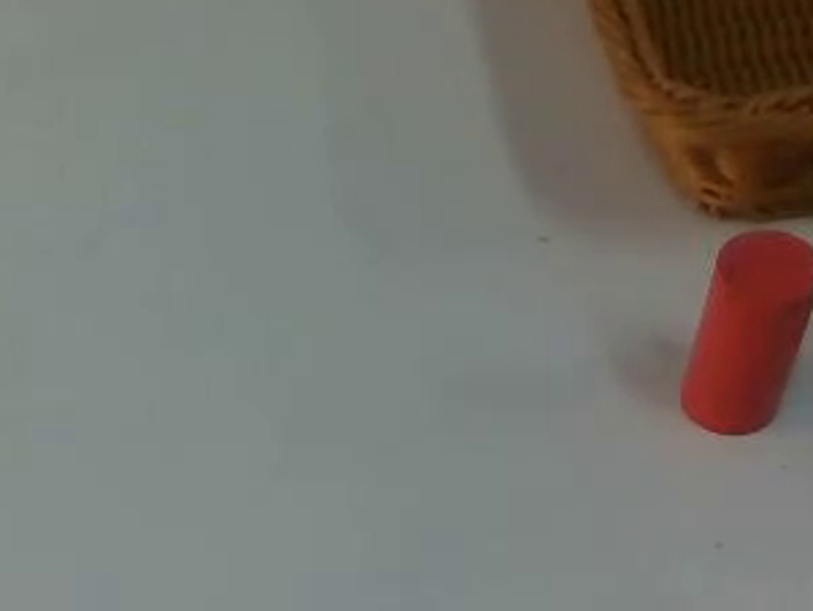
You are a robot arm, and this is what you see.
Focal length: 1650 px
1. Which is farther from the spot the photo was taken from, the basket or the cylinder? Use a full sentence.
Given the basket and the cylinder, the farther one from the lens is the basket.
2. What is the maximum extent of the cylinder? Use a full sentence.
The overall length of the cylinder works out to 64 mm.
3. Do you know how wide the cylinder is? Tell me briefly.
The cylinder measures 28 mm across.
